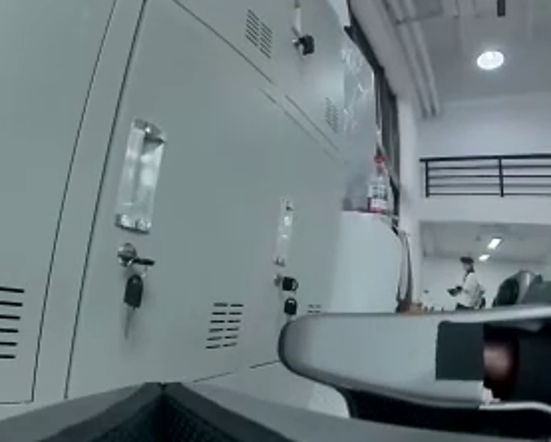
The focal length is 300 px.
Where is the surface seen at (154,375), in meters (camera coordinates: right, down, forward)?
(-0.118, 0.166, 0.276)

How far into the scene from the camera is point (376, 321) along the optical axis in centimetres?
10.9

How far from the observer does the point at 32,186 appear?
17.4 centimetres

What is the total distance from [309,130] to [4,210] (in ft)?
1.759

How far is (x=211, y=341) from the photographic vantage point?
356 mm

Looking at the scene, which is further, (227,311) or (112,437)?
(227,311)

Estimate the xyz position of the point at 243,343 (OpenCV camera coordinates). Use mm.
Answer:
(-38, 175, 416)

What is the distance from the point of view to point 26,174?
17.0cm

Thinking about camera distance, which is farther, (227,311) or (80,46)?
(227,311)

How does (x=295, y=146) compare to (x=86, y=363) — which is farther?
(x=295, y=146)

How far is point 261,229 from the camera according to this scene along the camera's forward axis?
0.445 meters

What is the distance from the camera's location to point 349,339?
0.359ft

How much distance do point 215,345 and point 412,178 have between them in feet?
21.154

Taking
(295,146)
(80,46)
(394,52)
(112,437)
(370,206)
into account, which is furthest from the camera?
(394,52)

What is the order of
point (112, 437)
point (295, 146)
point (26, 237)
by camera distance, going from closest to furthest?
point (112, 437), point (26, 237), point (295, 146)

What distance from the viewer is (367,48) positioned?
15.317ft

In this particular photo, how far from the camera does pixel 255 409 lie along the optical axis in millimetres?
86

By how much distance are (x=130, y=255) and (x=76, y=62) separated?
0.603ft

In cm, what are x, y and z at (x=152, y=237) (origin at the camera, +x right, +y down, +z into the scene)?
(-11.8, 1.6, 27.4)

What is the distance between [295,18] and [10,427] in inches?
28.45

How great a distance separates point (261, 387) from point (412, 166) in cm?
638.0

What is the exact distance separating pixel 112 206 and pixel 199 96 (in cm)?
17.7

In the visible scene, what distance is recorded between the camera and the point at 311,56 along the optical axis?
2.075 feet
